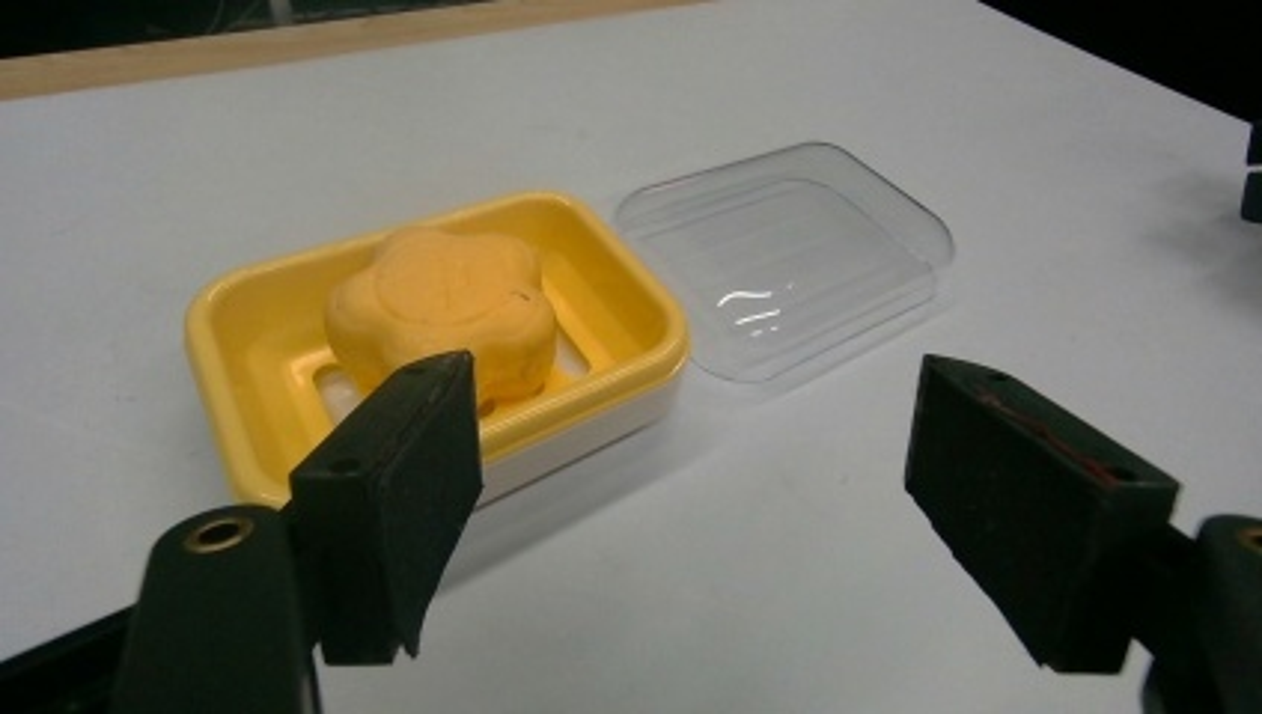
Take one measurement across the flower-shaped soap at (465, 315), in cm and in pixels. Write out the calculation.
Physical span ≈ 6.1 cm
Opposite edges: (329, 305), (554, 323)
Span in the image = √((554 - 329)² + (323 - 305)²) = 226 px
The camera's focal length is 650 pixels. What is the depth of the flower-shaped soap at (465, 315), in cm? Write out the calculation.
Depth = focal length · physical span / span in the image = 650 · 6.1 / 226 = 17.5 cm
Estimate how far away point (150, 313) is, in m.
0.221
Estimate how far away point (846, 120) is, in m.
0.372
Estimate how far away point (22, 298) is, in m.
0.219
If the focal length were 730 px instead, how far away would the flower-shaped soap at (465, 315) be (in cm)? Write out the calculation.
Depth = focal length · physical span / span in the image = 730 · 6.1 / 226 = 19.7 cm
